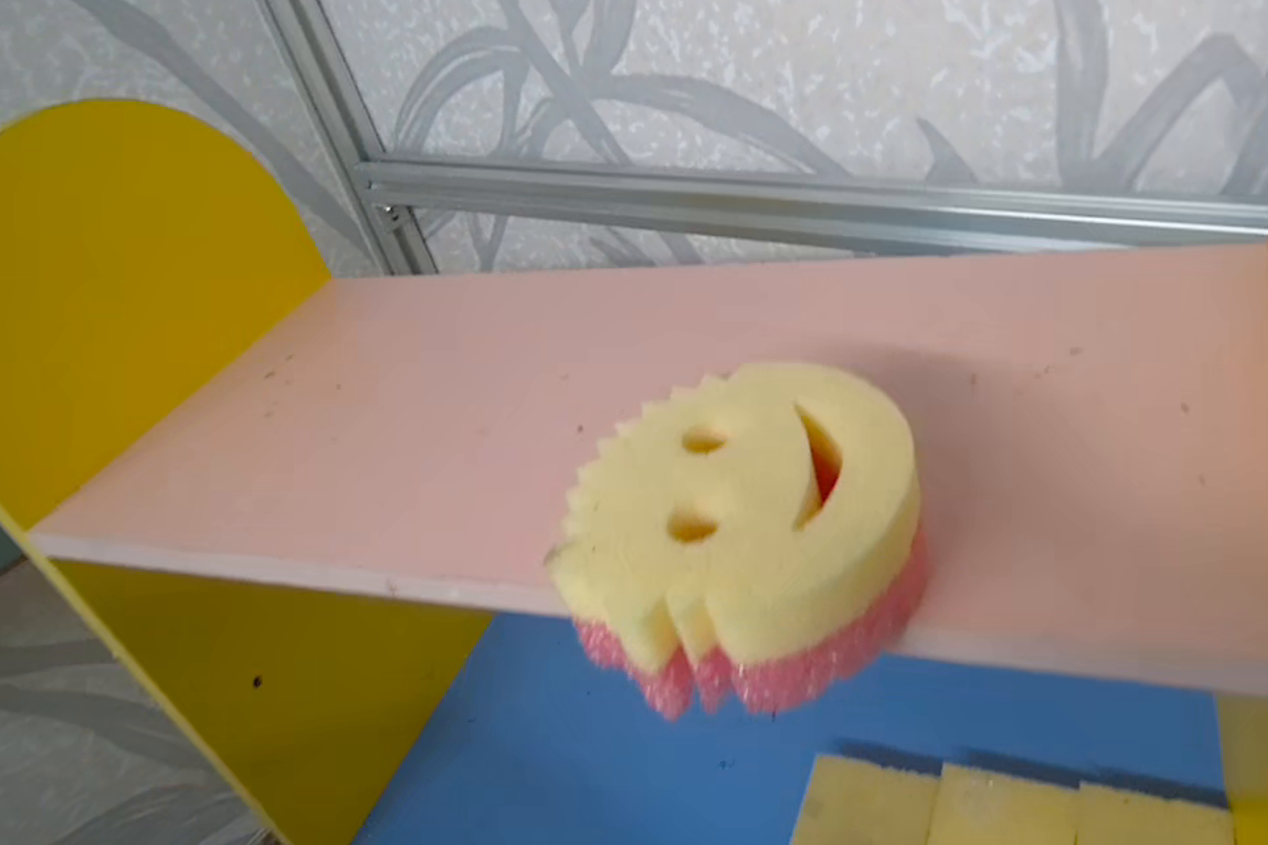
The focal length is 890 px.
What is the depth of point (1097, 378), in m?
0.314
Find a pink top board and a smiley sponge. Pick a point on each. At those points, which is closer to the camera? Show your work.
Pink top board: pixel (374, 457), depth ≈ 37.4 cm
Smiley sponge: pixel (735, 563), depth ≈ 22.7 cm
Comparison: 22.7 < 37.4
Answer: smiley sponge
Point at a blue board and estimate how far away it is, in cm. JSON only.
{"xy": [585, 827], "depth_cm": 52.3}
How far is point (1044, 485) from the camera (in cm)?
28.0
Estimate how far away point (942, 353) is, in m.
0.344
